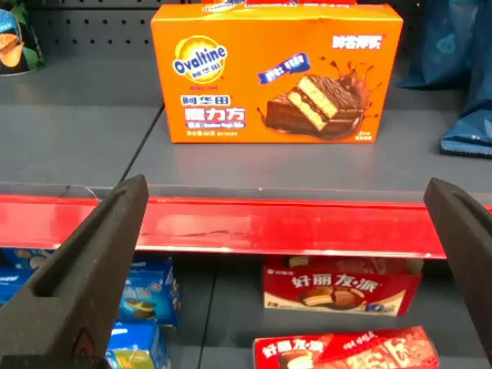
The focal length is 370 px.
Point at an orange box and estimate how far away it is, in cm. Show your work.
Pixel: (276, 72)
Endpoints: (159, 71), (390, 71)
Size in the image = 390 - 159 = 231 px
Real size: about 17.9 cm
Distance from the camera = focal length * real size / size in the image = 370 * 17.9 / 231 = 28.7 cm
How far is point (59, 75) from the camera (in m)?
0.437
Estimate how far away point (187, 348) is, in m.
0.585
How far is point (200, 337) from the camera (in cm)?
59.8
